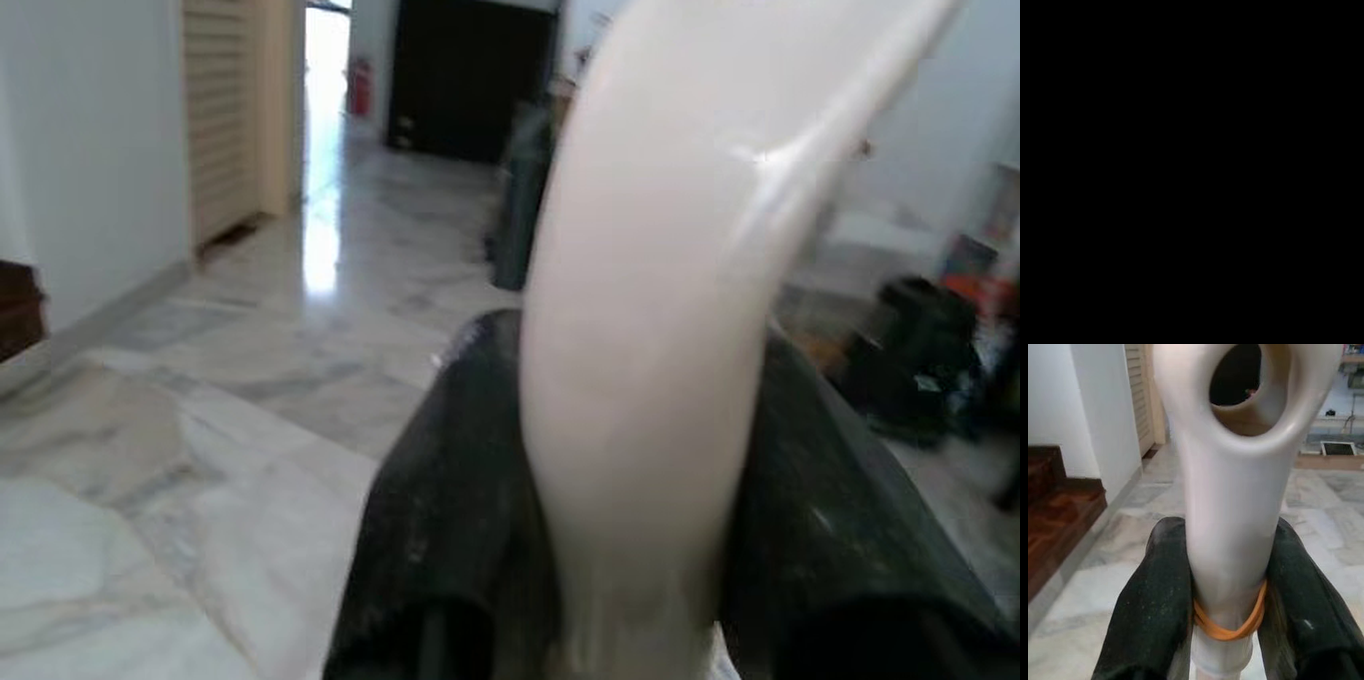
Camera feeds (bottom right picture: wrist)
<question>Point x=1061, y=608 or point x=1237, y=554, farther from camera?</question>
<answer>point x=1061, y=608</answer>
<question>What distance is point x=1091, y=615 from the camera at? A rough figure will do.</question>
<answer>about 1.00 m</answer>
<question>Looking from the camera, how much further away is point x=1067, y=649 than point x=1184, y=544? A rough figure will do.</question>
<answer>about 0.82 m</answer>
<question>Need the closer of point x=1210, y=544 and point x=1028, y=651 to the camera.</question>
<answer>point x=1210, y=544</answer>
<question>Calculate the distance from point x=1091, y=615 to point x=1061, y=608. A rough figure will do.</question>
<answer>about 0.12 m</answer>
